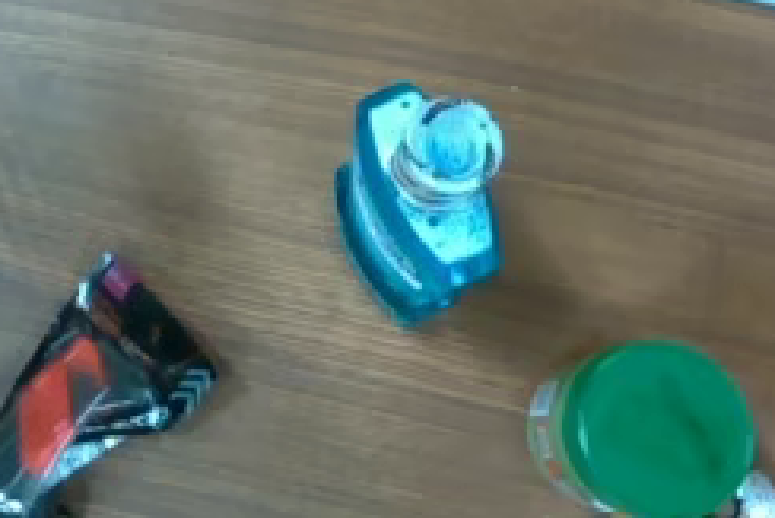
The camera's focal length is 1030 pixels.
[request] If this image were a map with north pointing up, which of the small blue bottle at 414,204 or the round green lid would lie further north?
A) the small blue bottle
B) the round green lid
[reply] A
[request] Measuring how far the small blue bottle at 414,204 is from the round green lid, with the tape's end hooked on the round green lid, which way does the tape run across the photo: left or right?
A) left
B) right
[reply] A
[request] Which would survive longer if the image were gradually cropped from the right: the round green lid or the small blue bottle at 414,204?
A) the round green lid
B) the small blue bottle
[reply] B
